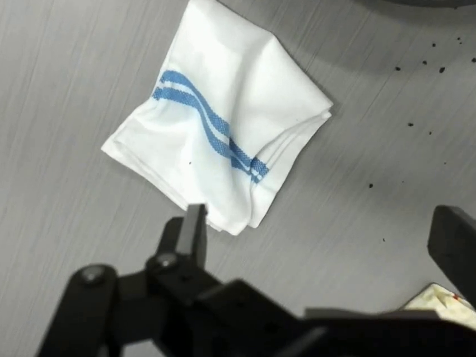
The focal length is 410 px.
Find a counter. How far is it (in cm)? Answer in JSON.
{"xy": [21, 167], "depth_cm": 36.4}
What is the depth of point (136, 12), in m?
0.316
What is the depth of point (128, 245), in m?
0.410
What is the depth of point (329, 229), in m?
0.408
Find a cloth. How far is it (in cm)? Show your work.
Location: (222, 116)
Edge pixels: (171, 200), (273, 35)
Apparent size = √((273 − 171)² + (200 − 35)²) = 194 px
Actual size ≈ 16.7 cm
Depth = focal length × actual size ÷ apparent size = 410 × 16.7 ÷ 194 = 35.3 cm
